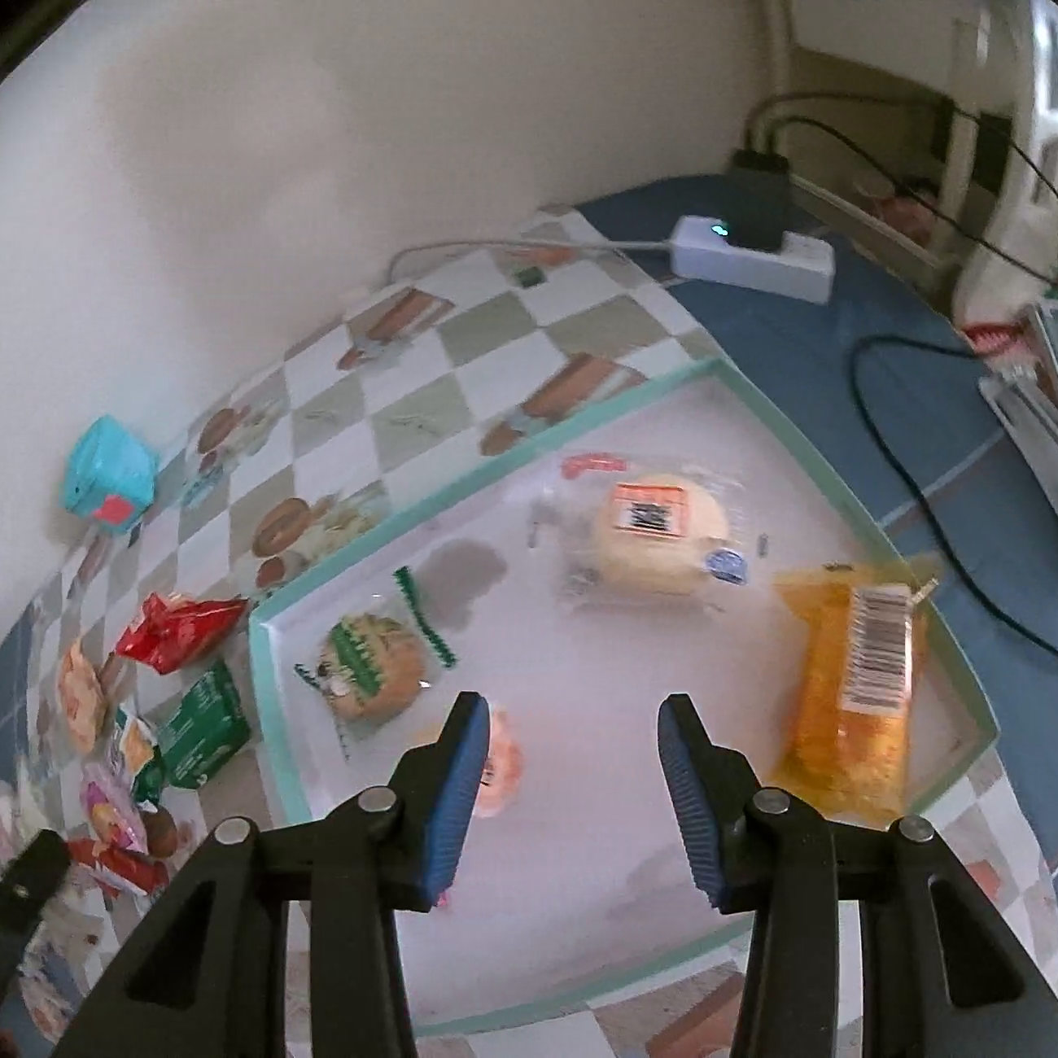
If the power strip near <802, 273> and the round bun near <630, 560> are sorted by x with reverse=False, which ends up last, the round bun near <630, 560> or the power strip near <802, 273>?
The power strip.
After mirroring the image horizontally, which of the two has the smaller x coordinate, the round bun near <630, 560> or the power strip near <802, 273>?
The power strip.
